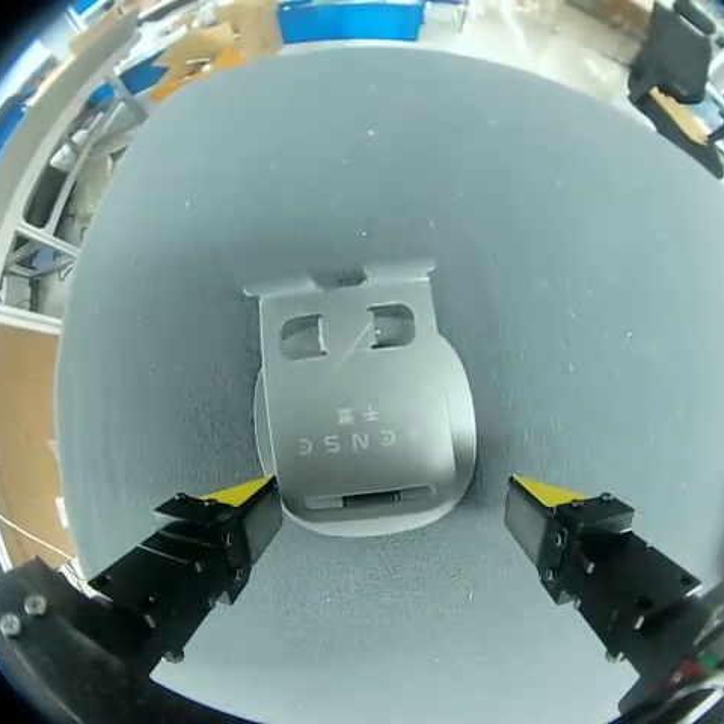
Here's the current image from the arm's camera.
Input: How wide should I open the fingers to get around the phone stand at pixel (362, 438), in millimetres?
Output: 85 mm.
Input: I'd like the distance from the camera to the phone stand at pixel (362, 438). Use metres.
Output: 0.099 m.
